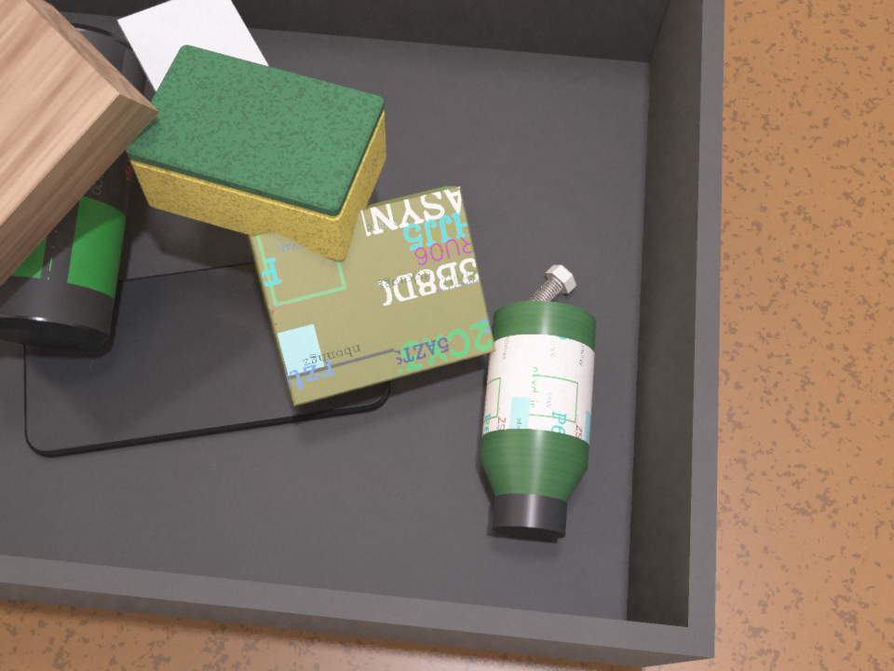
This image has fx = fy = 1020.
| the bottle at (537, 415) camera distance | 41.1 centimeters |
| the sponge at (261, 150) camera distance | 38.5 centimeters |
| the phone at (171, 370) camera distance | 45.6 centimeters |
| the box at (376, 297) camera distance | 41.7 centimeters |
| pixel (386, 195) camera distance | 49.3 centimeters |
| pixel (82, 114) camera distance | 34.8 centimeters |
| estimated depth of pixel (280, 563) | 43.6 centimeters |
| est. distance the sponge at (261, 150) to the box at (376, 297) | 7.5 centimeters |
